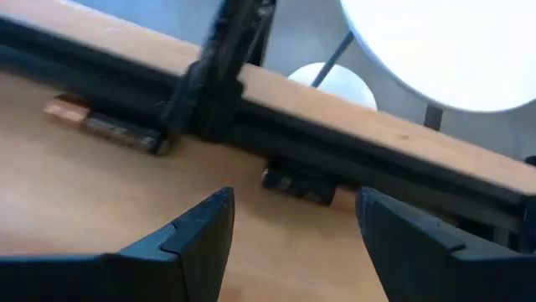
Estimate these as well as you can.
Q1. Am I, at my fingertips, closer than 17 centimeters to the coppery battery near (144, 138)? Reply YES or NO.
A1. YES

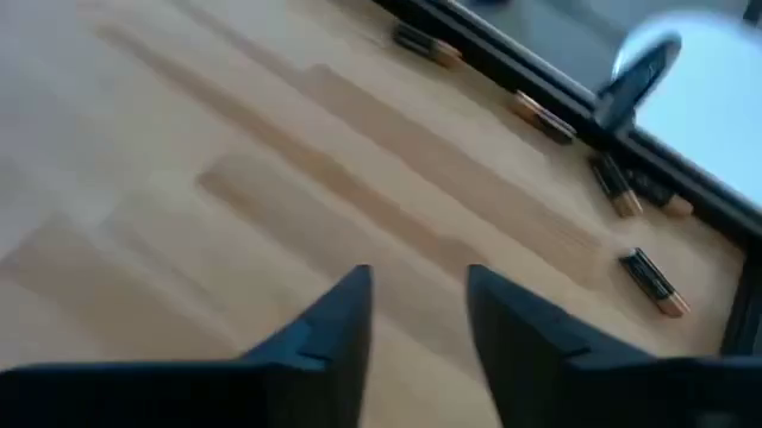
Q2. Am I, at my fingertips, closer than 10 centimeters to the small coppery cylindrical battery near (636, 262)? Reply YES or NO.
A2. NO

